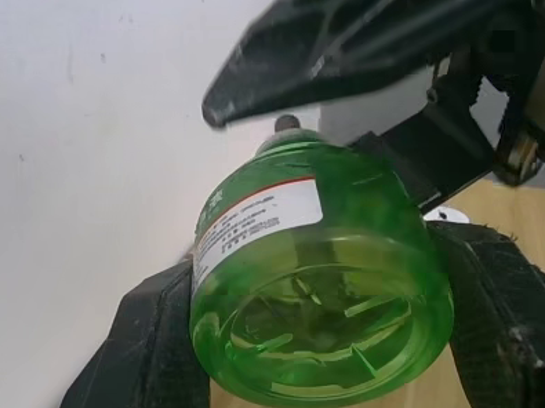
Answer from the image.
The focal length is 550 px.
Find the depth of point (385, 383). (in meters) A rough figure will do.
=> Its depth is about 0.09 m.
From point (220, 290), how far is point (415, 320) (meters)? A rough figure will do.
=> roughly 0.03 m
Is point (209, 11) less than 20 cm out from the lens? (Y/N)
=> N
